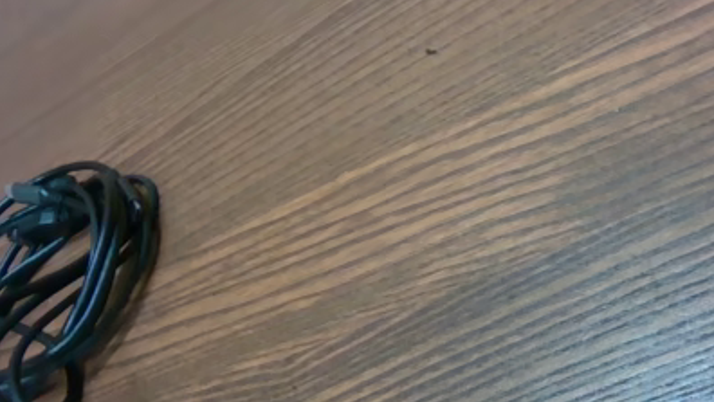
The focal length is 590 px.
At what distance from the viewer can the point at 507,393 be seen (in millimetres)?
157

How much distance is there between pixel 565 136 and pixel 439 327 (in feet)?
0.257

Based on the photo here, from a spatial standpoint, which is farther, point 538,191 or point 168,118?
point 168,118

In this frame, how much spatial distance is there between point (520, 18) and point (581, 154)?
0.080 meters

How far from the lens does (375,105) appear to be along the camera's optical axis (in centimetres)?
26.1

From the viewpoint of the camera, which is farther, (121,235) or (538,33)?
(121,235)

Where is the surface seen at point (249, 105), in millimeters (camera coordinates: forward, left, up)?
(320, 54, 49)

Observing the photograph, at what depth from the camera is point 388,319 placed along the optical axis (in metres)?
0.195

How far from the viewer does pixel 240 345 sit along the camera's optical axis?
22.8cm

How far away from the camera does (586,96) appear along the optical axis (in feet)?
0.651

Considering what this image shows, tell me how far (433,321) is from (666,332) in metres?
0.071

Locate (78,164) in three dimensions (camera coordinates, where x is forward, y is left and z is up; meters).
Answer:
(0.355, 0.155, 0.019)

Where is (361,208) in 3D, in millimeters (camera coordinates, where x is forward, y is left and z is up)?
(231, -3, -3)

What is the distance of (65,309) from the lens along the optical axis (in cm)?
30.5

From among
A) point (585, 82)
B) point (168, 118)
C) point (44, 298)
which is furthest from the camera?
point (168, 118)

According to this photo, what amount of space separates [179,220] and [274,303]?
0.302ft

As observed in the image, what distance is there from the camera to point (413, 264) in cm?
20.1

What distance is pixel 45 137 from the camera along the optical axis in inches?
17.80

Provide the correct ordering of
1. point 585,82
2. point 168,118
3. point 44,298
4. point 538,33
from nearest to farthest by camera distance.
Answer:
1. point 585,82
2. point 538,33
3. point 44,298
4. point 168,118

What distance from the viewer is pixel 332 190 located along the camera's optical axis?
0.810 ft

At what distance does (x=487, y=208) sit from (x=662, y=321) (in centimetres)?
7.0

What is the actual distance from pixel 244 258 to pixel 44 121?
0.963ft

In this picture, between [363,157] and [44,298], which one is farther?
[44,298]
